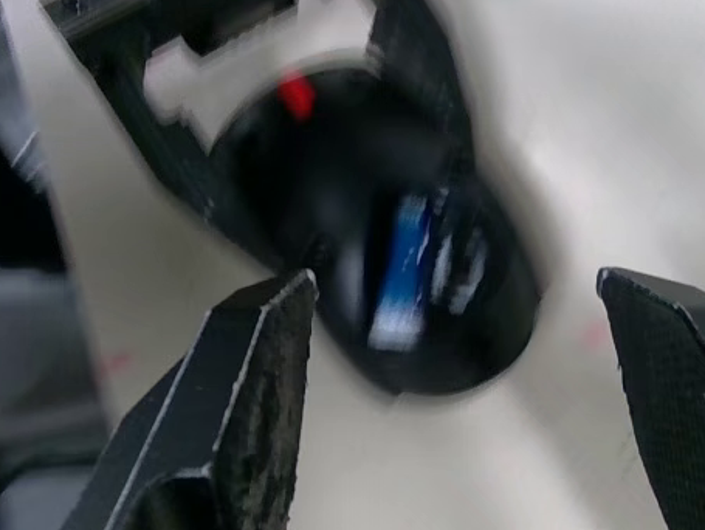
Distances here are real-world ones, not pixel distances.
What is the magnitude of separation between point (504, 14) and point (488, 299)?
0.10 meters

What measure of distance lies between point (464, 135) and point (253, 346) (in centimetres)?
10.4

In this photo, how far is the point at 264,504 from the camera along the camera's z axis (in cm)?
7.1

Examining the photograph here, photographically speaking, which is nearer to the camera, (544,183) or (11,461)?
(544,183)

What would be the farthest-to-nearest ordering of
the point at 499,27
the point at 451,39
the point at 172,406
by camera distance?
the point at 499,27 → the point at 451,39 → the point at 172,406

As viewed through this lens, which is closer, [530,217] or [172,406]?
[172,406]

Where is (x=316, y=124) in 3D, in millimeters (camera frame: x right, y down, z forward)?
(-9, -36, 156)

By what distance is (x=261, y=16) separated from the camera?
0.585 ft

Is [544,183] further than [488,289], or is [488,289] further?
[544,183]

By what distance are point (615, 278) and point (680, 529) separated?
4.0 centimetres

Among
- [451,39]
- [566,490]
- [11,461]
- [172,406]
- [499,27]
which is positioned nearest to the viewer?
[172,406]

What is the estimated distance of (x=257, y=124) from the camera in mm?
163

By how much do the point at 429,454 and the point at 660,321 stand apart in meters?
0.08

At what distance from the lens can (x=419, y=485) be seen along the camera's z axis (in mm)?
145

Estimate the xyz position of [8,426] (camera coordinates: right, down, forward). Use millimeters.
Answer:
(-178, 84, 327)

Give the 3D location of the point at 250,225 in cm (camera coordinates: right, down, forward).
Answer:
(-2.5, -1.0, 15.5)

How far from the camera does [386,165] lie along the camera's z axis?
0.15 m

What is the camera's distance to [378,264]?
0.486ft

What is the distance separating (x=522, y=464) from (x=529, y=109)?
0.10 metres

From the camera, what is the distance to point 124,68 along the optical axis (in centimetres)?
15.1

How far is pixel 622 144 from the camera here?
166mm

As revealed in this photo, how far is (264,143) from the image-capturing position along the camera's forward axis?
6.33 inches

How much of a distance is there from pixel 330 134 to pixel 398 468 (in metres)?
0.09
